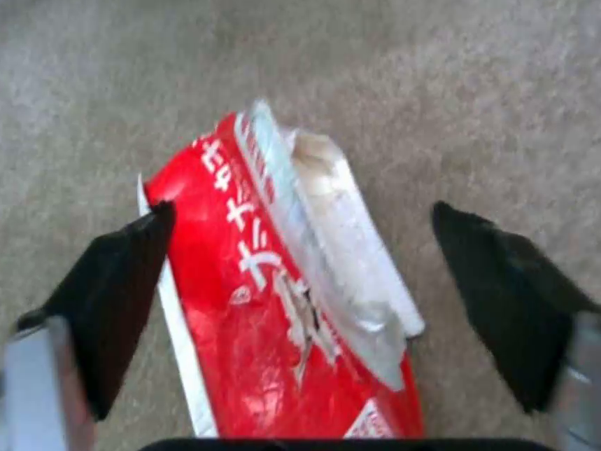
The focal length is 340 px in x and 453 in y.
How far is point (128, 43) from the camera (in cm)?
25.4
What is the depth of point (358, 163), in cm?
17.7
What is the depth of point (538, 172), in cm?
15.5
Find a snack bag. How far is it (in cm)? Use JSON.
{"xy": [290, 308], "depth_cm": 13.8}
